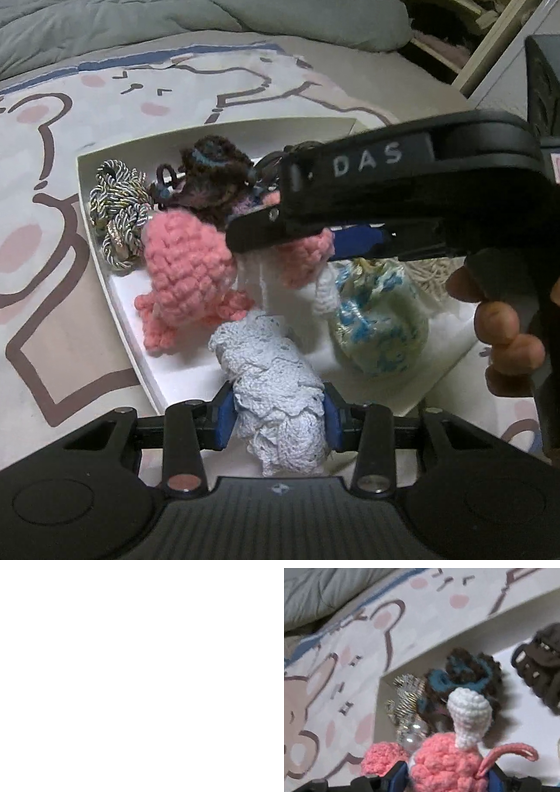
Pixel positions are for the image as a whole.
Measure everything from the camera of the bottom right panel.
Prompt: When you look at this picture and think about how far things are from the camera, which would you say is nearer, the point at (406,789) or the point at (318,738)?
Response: the point at (406,789)

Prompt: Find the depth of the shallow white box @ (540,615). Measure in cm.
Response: 22.7 centimetres

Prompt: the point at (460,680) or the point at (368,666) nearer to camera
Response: the point at (460,680)

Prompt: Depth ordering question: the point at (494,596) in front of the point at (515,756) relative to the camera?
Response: no

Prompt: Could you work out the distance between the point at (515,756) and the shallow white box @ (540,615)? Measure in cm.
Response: 14.7 centimetres

